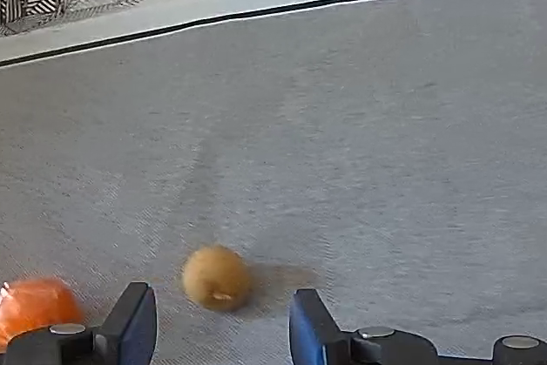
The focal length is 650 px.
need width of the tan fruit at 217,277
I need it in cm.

3.0

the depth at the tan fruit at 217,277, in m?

0.251

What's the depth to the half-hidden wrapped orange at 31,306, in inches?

9.7

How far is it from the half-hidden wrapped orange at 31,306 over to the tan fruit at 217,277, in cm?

7.5

